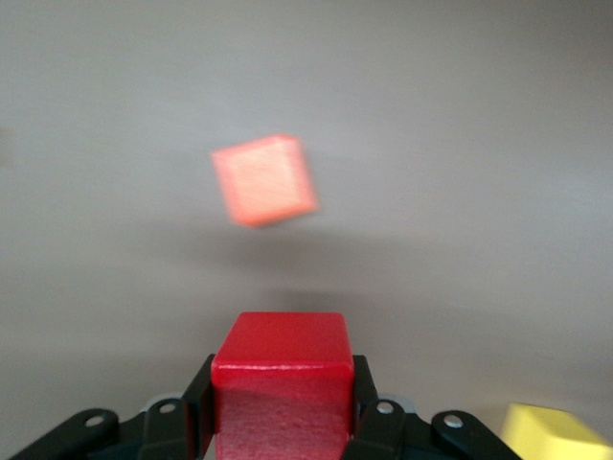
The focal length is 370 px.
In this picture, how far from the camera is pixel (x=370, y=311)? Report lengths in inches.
11.9 inches.
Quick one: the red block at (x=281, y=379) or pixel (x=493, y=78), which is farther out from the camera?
Pixel (x=493, y=78).
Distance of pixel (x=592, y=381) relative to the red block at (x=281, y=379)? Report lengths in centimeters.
33.8 centimeters.
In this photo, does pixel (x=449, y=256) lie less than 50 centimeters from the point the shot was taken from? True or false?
True.
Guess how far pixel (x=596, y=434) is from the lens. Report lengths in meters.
0.332 meters.
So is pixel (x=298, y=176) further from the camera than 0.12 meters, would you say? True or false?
True.
